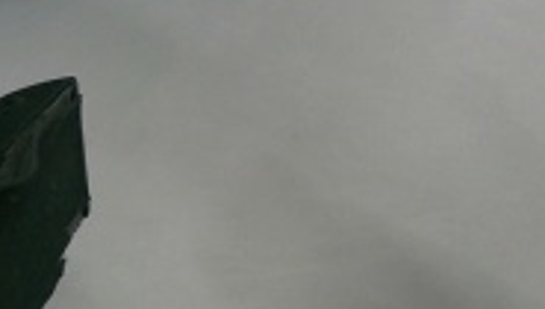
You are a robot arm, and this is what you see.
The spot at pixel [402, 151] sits 14.3 cm from the camera.
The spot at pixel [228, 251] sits 13.2 cm from the camera.
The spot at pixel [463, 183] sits 14.1 cm from the camera.
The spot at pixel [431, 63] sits 15.4 cm from the camera.
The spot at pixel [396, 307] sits 12.9 cm from the camera.
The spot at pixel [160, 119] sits 14.3 cm from the camera.
